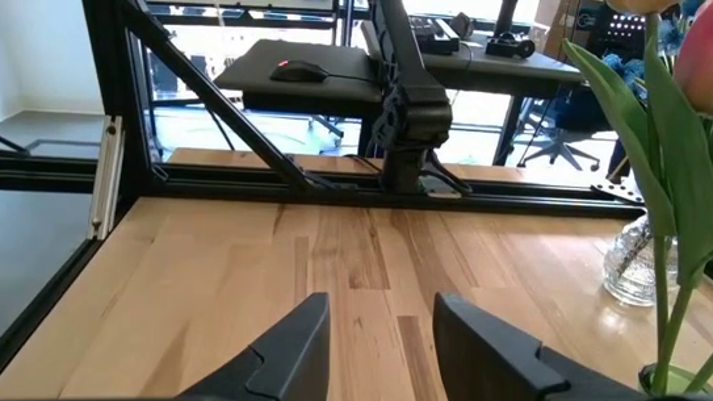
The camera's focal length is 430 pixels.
> Would nudging the camera leftward bring the broad leaf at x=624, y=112 closer to the middle of the view?
no
> If the left side of the image is trimmed away right up to the gripper, is the broad leaf removed?
no
